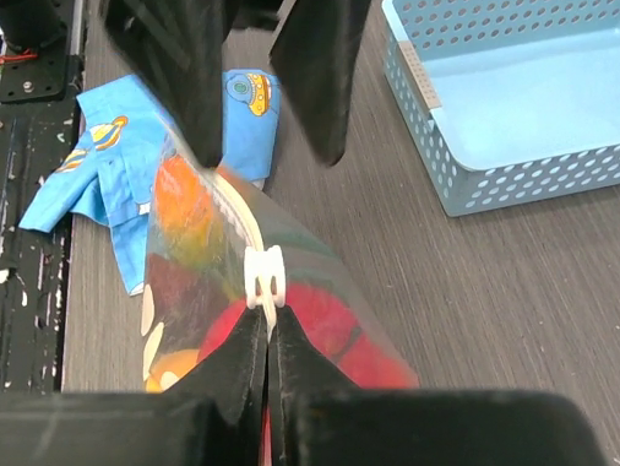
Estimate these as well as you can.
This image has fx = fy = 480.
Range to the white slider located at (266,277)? 13.0 centimetres
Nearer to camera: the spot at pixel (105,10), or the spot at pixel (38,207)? the spot at pixel (105,10)
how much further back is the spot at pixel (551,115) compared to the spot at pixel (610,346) 11.6 centimetres
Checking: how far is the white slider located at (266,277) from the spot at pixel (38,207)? 37.9 centimetres
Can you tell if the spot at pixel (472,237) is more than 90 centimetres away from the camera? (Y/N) N
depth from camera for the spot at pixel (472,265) 41.2 centimetres
